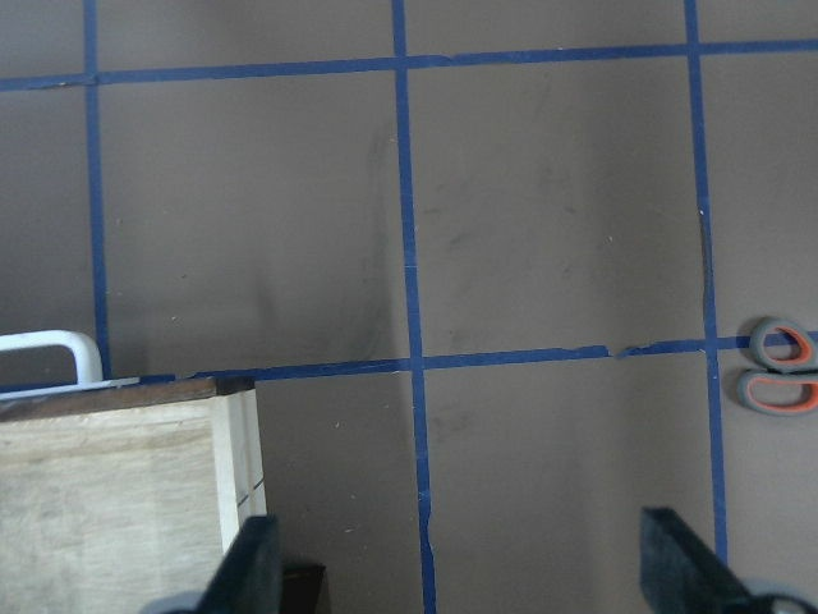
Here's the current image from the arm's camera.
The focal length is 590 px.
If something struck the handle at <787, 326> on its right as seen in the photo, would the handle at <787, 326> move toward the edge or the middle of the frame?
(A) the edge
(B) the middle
(B)
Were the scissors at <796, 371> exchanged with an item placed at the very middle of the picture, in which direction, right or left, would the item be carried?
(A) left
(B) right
(B)
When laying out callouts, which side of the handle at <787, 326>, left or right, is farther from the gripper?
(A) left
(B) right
(B)
